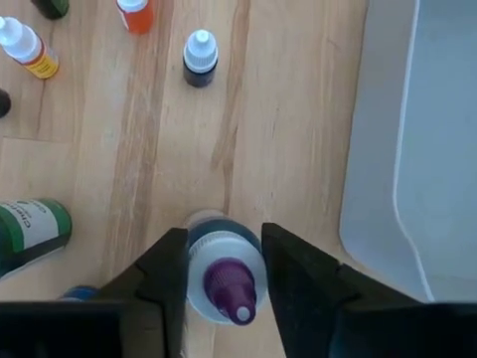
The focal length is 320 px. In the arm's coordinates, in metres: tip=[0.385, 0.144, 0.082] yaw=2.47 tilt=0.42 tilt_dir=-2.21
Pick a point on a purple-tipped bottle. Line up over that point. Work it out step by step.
Purple-tipped bottle: pixel (225, 283)
Going straight down, the gripper lands at: (225, 235)
Offset right in the picture ≈ -0.003 m
Offset up in the picture ≈ -0.011 m
Picture right, in the arm's axes = (cos(yaw), sin(yaw)) = (cos(2.47), sin(2.47)) = (-0.783, 0.622)
Picture up, in the arm's axes = (-sin(yaw), cos(yaw)) = (-0.622, -0.783)
Move = offset right × picture right + offset up × picture up = -0.003 × (-0.783, 0.622) + (-0.011) × (-0.622, -0.783) = (0.009, 0.007) m
New position = tip + move = (0.385, 0.144) + (0.009, 0.007) = (0.394, 0.151) m
Length of the move = √(0.009² + 0.007²) = 0.011 m
Lined up before the move (within 0.02 m)? 0.011 < 0.02, so yes
